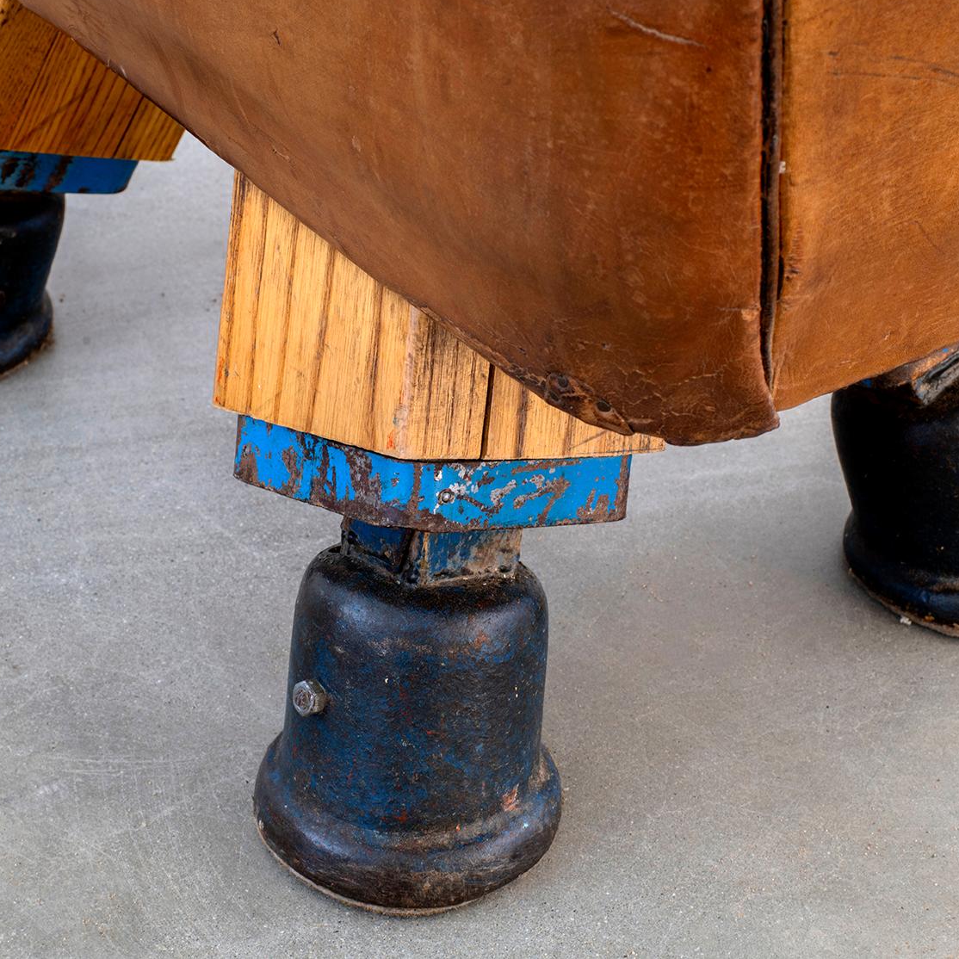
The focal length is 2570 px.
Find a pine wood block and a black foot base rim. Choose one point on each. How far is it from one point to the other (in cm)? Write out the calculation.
Pine wood block: pixel (367, 356), depth ≈ 78.1 cm
Black foot base rim: pixel (406, 854), depth ≈ 84.2 cm
Gap in the image plane ≈ 16.3 cm
Depth gap = 84.2 − 78.1 = 6.1 cm
Distance = √(gap in the image plane² + depth gap²) = √(16.3² + 6.1²) = 17.4 cm
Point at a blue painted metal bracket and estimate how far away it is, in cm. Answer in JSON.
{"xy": [429, 485], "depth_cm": 79.4}
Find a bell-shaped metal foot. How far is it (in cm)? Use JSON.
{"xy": [413, 723], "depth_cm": 83.2}
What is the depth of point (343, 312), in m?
0.784
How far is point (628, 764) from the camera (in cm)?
92.3
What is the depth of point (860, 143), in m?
0.650
